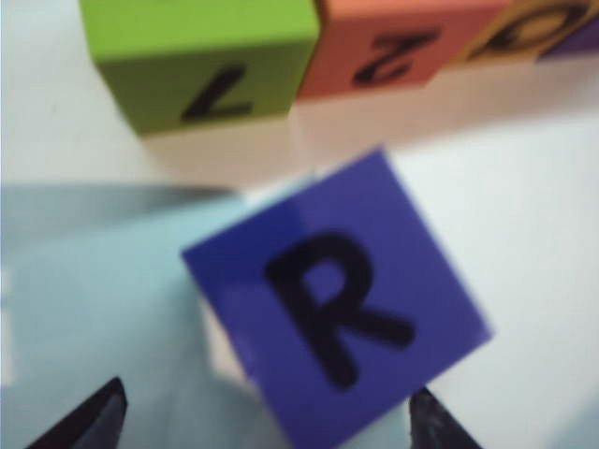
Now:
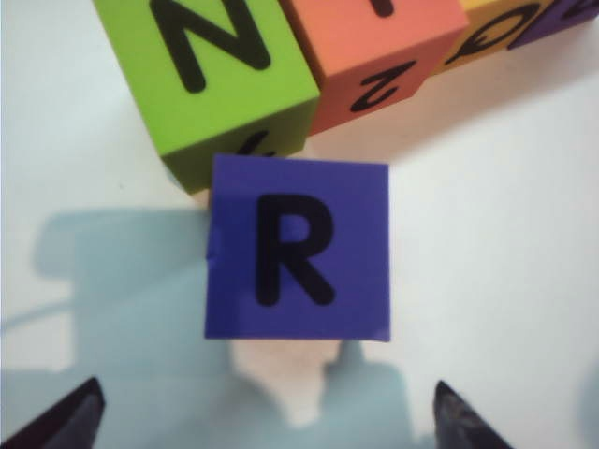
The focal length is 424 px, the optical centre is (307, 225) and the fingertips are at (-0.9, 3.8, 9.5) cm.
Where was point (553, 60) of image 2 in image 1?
[581, 86]
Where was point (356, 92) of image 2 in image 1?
[363, 53]
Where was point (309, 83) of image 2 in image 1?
[308, 14]
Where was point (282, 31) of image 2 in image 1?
out of view
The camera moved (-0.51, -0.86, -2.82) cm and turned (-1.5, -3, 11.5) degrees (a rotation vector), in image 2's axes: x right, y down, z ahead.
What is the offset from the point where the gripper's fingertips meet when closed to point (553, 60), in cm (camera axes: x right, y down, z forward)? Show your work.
Same point in image 1: (581, 86)
Lens distortion: small
With the camera's turn undone = (581, 86) rotated by (1.5, 3, -11.5) degrees = (580, 12)
Shift in y = 12 − 60 = -48 px
Pixels from centre = 12 − 225 = -213 px
Depth = (focal length × move down − pixels from centre × move ahead) / shift = (424 × (-0.86) − (-213) × (-2.82)) / (-48) = (-364.64 − 600.66) / (-48) = -965.3 / (-48) = 20.1 cm
Right of the camera = (x − centre x) × depth / focal length = (553 − 307) × 20.1 / 424 = 11.7 cm
Down from the camera = (y − centre y) × depth / focal length = (60 − 225) × 20.1 / 424 = -7.8 cm
From the fingertips = (right, down, depth) − fingertips = (11.7, -7.8, 20.1) − (-0.9, 3.8, 9.5) = (12.6, -11.6, 10.6) cm
Between the fingers? no
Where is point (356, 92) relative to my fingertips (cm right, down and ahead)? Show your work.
Same point in image 1: (363, 53)
Lens distortion: small
With the camera's turn undone = (363, 53) rotated by (1.5, 3, -11.5) degrees = (349, 29)
Shift in y = 29 − 92 = -63 px
Pixels from centre = 29 − 225 = -196 px
Depth = (focal length × move down − pixels from centre × move ahead) / shift = (424 × (-0.86) − (-196) × (-2.82)) / (-63) = (-364.64 − 552.72) / (-63) = -917.36 / (-63) = 14.6 cm
Right of the camera = (x − centre x) × depth / focal length = (356 − 307) × 14.6 / 424 = 1.7 cm
Down from the camera = (y − centre y) × depth / focal length = (92 − 225) × 14.6 / 424 = -4.6 cm
From the fingertips = (right, down, depth) − fingertips = (1.7, -4.6, 14.6) − (-0.9, 3.8, 9.5) = (2.6, -8.4, 5.1) cm
Between the fingers? no
